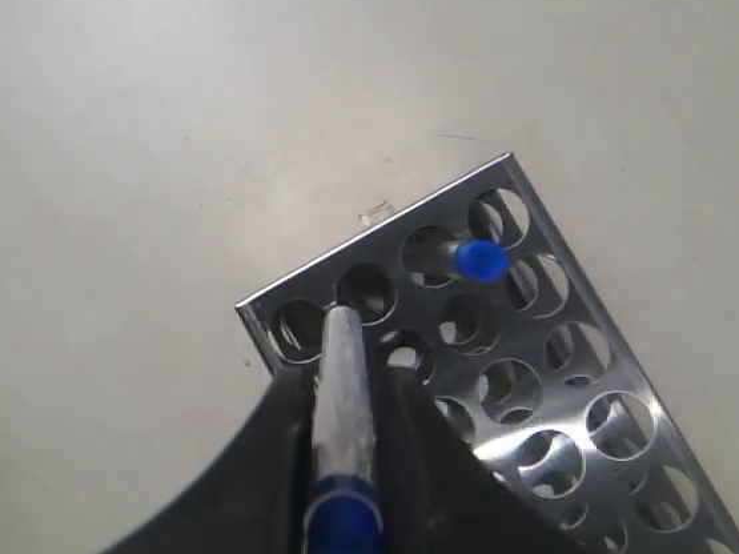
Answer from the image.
How far is the rack at [326, 272] from me, looking through this camera? Measure in mm.
=> 218 mm
Which one is more distant from the lens: point [461, 216] or point [501, 505]?
=> point [461, 216]
Between point [187, 529] and point [133, 99], what's closest to the camera?
=> point [187, 529]
Who's farther from the camera here, point [610, 199] or point [597, 437]?
=> point [610, 199]
Let me know whether point [105, 408] is farther from the camera than 100 mm. Write 1 for yes and 0 for no.
=> 1
I'm wondering how far point [597, 437] is from the rack at [326, 272]. Measure in mm.
=> 104 mm
How much is the distance from point [133, 99] to point [610, 199]? Measure in mm.
=> 229 mm
